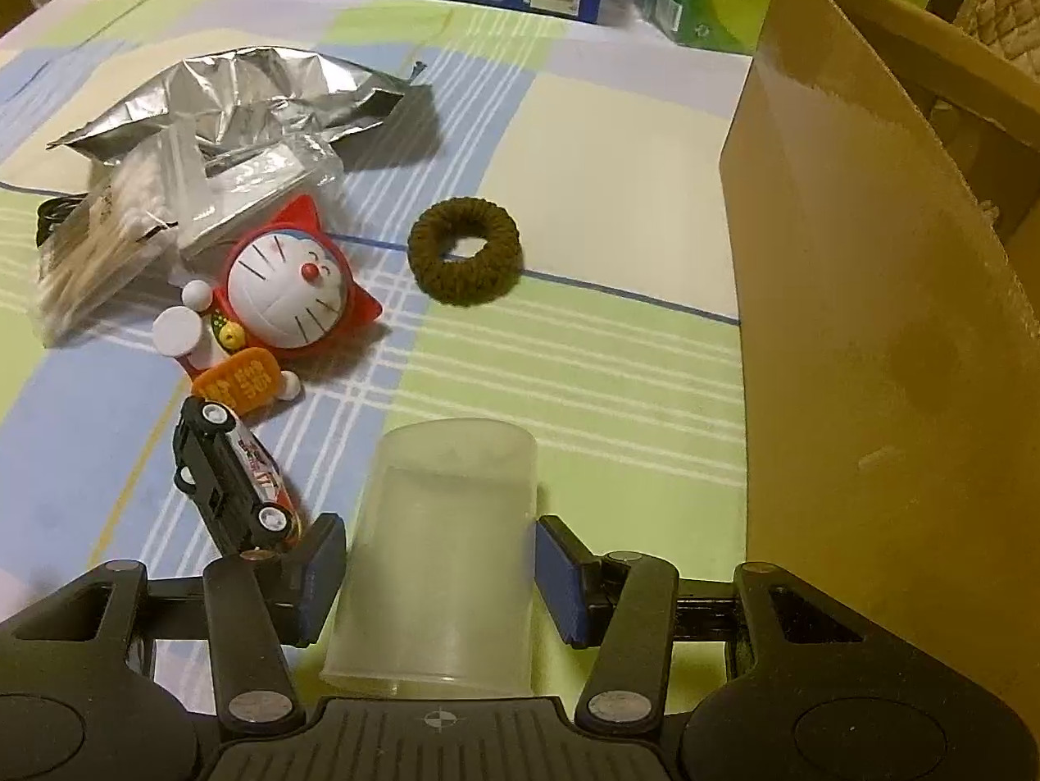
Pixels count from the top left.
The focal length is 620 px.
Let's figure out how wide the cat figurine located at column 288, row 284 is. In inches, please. 1.6
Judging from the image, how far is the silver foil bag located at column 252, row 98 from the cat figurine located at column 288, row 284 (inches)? 5.5
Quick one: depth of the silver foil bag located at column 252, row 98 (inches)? 10.4
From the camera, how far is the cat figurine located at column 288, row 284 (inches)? 7.3
